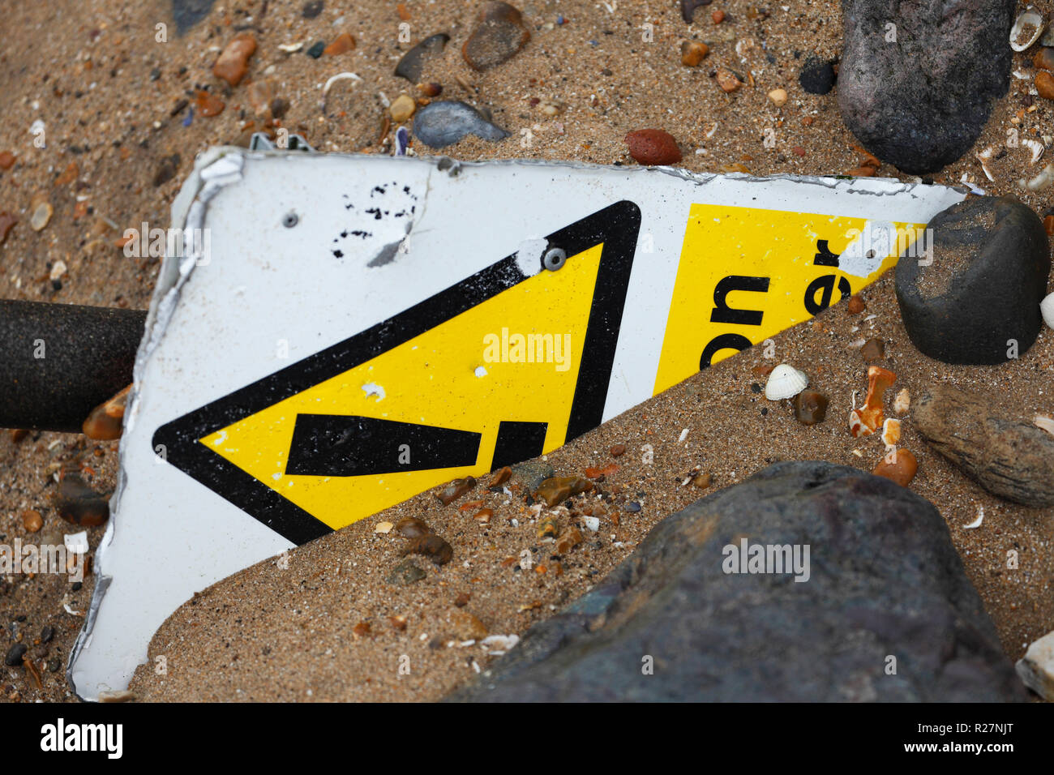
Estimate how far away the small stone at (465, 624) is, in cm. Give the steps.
Endpoints: (449, 613), (487, 634)
Real span ≈ 10.1 cm
Apparent span = sqrt((487 - 449)^2 + (634 - 613)^2) = 43 px
Focal length ≈ 830 px
Depth = focal length * real span / apparent span = 830 * 10.1 / 43 = 195.0 cm
